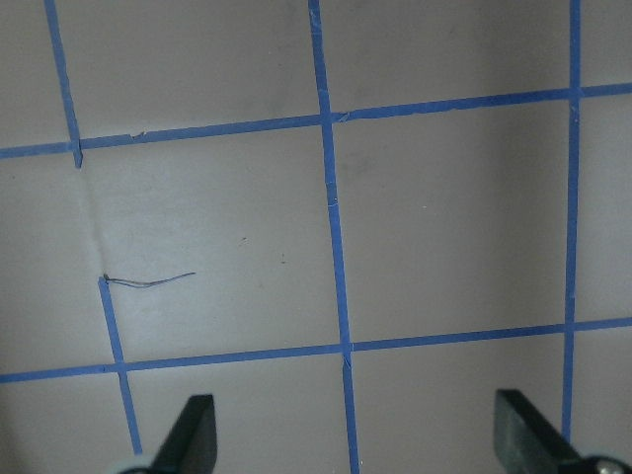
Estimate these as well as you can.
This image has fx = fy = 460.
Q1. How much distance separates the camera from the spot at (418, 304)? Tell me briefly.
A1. Close to 48.3 centimeters.

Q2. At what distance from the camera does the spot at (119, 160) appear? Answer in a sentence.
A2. The camera is 45.3 centimeters from the spot at (119, 160).

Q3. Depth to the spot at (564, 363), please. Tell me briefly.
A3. Close to 49.7 centimeters.

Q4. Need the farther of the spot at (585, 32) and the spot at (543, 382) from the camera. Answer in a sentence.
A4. The farther one is the spot at (543, 382).

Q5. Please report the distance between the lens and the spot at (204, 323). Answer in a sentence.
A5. It's about 48.9 centimeters away.

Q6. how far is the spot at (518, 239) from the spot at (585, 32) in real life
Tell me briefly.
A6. Best guess: 20.3 centimeters.

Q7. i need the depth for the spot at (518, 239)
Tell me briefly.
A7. Estimated at 46.7 centimeters.

